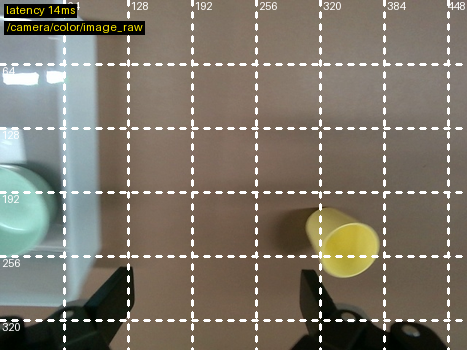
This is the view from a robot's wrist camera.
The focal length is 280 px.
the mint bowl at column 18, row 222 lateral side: left
